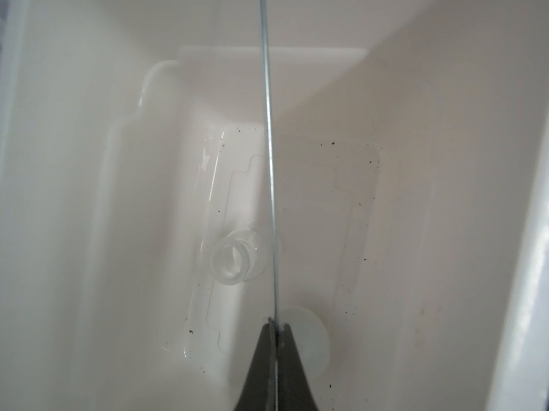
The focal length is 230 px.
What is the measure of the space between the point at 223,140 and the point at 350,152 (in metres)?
0.144

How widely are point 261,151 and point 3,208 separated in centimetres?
19.6

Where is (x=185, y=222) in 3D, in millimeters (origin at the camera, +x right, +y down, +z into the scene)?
(-95, 17, 252)

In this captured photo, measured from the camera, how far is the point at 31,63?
12.5cm

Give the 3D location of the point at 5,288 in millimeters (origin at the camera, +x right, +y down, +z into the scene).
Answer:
(-150, 43, 132)

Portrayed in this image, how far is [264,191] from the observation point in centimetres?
25.9

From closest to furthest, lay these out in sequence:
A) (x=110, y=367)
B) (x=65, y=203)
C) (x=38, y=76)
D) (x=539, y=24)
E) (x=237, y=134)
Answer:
(x=539, y=24), (x=38, y=76), (x=65, y=203), (x=110, y=367), (x=237, y=134)

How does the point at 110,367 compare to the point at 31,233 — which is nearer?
the point at 31,233

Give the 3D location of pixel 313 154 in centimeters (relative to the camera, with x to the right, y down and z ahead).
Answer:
(4.1, -5.0, 24.4)

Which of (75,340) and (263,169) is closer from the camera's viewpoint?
(75,340)

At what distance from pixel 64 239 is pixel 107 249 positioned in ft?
0.097

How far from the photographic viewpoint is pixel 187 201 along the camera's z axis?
0.250 m

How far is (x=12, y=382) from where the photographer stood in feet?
0.460

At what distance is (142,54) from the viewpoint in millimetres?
167

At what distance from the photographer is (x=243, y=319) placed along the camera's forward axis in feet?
0.865

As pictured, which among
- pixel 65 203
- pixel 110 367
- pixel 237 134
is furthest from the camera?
pixel 237 134

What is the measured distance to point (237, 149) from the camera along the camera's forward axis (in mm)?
270

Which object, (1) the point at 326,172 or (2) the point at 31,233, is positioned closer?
(2) the point at 31,233

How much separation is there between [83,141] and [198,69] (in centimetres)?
9.5

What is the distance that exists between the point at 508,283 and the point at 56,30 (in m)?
0.223

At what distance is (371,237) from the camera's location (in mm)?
225

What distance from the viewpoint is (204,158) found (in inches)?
10.22
